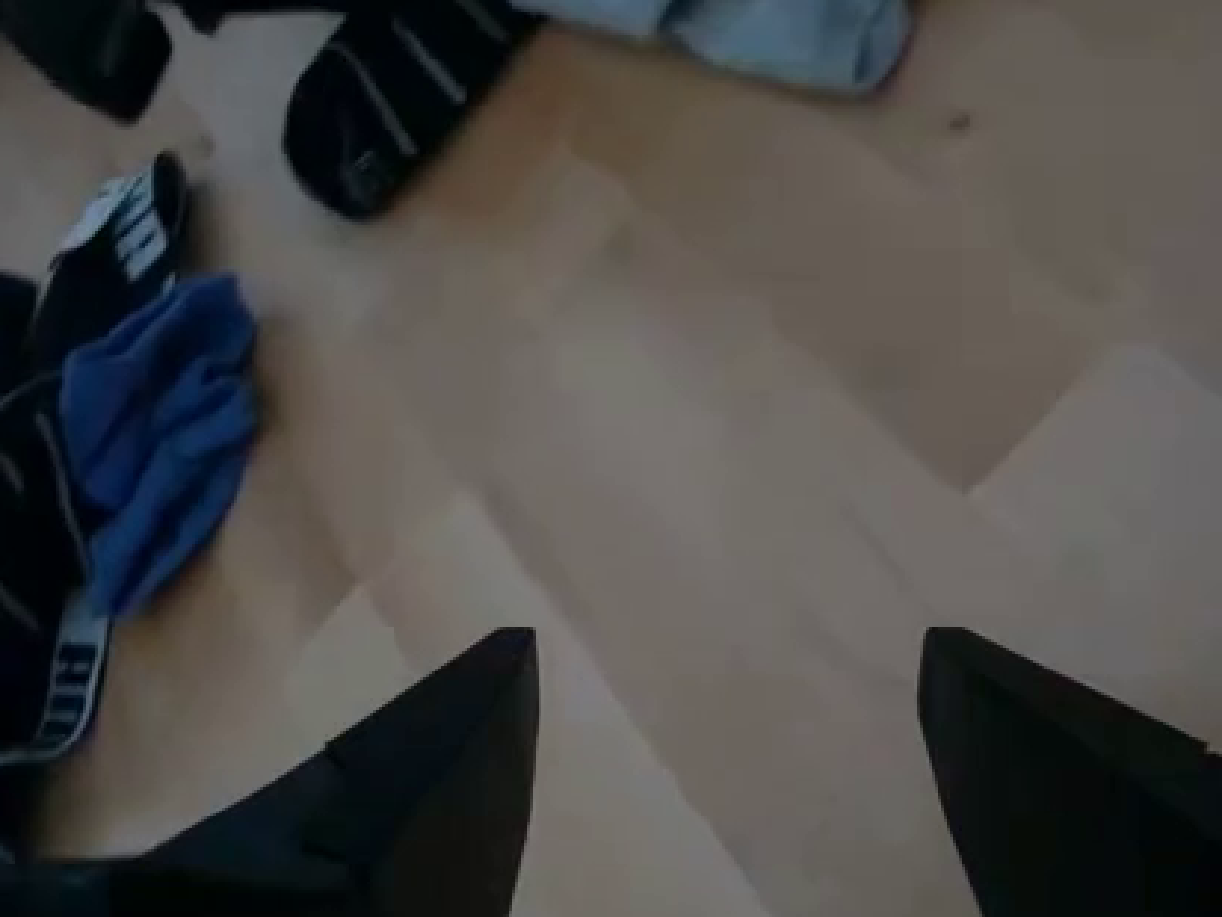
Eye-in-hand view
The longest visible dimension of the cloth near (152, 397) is 3.5 inches.
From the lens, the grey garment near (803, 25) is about 8.7 inches away.
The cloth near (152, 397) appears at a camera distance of 11.6 inches.
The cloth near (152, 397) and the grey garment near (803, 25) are 8.6 inches apart.
